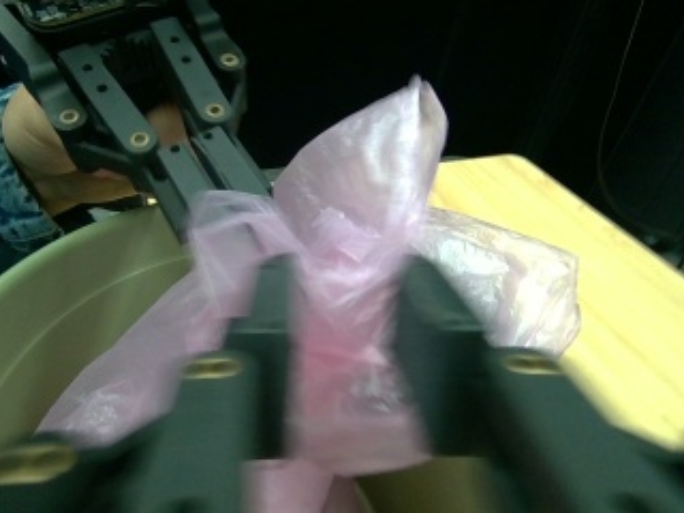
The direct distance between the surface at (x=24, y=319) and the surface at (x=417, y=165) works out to 17.0 cm.
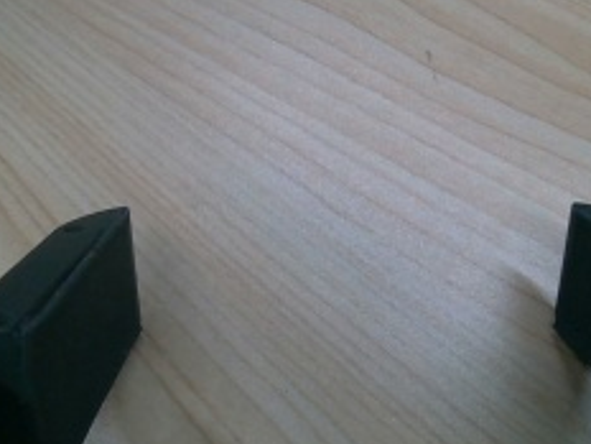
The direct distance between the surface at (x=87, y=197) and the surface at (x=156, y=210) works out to 1.5 cm.
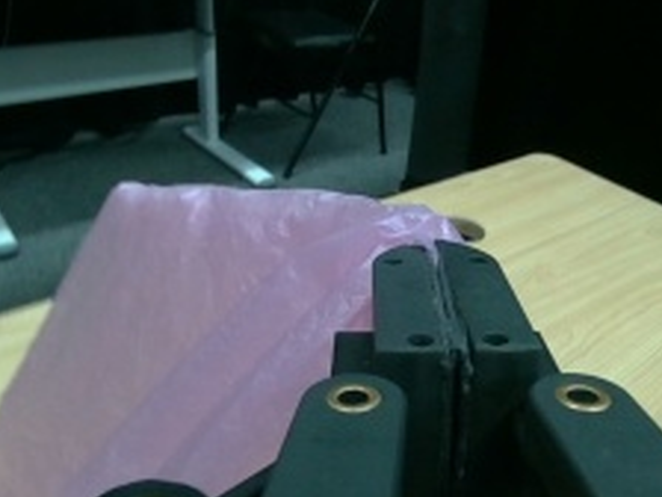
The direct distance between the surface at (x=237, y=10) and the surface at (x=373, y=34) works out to 56.3 cm.
